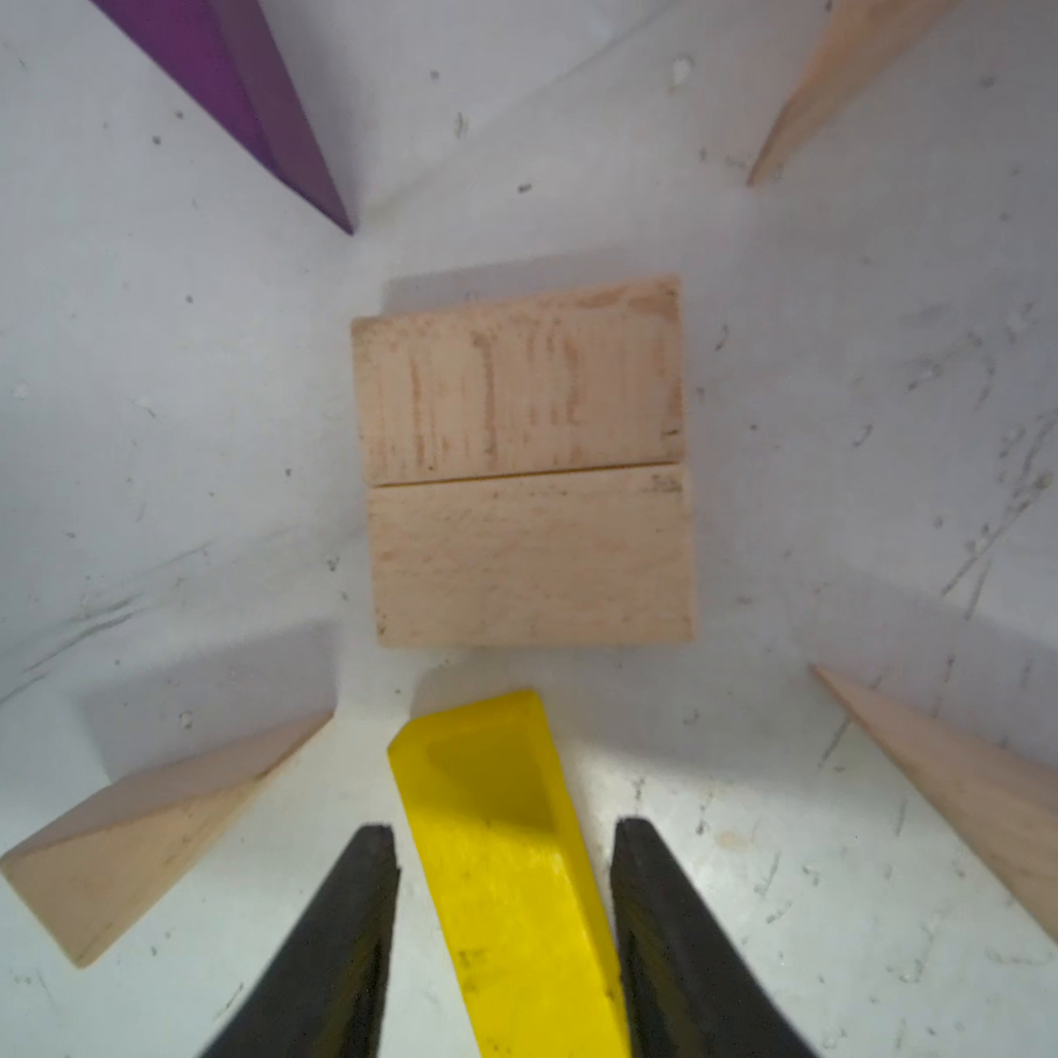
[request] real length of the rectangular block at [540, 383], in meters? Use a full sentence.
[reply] Based on the photo, the length of the rectangular block at [540, 383] is estimated at 0.059 m.
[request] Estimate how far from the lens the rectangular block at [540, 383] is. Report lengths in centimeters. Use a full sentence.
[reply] The rectangular block at [540, 383] is at a depth of 10.6 cm.
